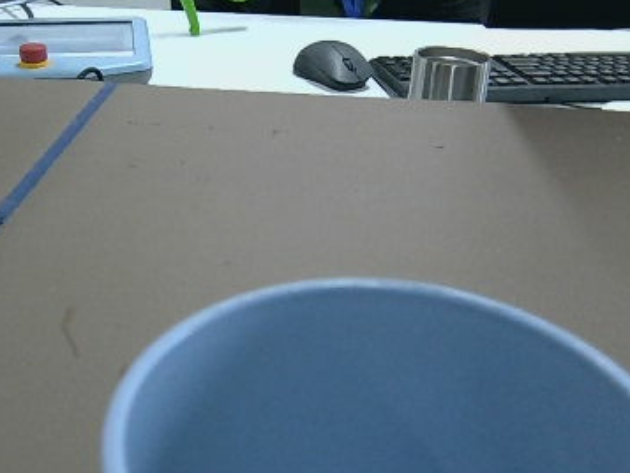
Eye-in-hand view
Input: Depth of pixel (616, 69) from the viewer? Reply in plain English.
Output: The depth is 97.0 centimetres.
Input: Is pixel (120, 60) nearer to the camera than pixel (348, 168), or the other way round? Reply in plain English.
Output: Pixel (348, 168), by the look of it.
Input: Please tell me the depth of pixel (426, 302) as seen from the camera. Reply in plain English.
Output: 14.7 centimetres from the camera.
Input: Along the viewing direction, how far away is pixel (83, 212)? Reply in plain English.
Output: Around 39.7 centimetres.
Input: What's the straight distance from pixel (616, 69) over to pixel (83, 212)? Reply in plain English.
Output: The distance is about 75.8 centimetres.
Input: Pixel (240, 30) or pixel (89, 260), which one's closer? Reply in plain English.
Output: Pixel (89, 260) is closer.
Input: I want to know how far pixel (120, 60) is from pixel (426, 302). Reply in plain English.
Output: I'd say 78.7 centimetres.
